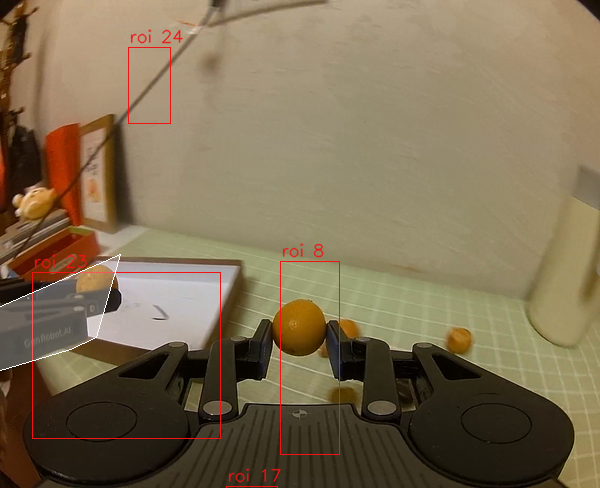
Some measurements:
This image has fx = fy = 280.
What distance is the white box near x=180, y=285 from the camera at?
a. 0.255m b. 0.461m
b. 0.461m

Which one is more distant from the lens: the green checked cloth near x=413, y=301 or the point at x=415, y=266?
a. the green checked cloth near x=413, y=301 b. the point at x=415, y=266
b. the point at x=415, y=266

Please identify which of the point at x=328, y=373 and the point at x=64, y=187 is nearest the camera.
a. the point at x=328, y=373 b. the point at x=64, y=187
a. the point at x=328, y=373

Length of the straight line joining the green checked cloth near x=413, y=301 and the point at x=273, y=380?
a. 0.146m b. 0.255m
b. 0.255m

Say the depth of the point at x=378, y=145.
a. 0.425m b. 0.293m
a. 0.425m

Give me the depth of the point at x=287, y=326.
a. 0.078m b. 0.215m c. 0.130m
c. 0.130m

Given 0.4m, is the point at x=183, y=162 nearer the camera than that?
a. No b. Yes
a. No

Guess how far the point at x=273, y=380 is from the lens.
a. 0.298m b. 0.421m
a. 0.298m

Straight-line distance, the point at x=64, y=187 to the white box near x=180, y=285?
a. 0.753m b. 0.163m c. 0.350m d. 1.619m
a. 0.753m

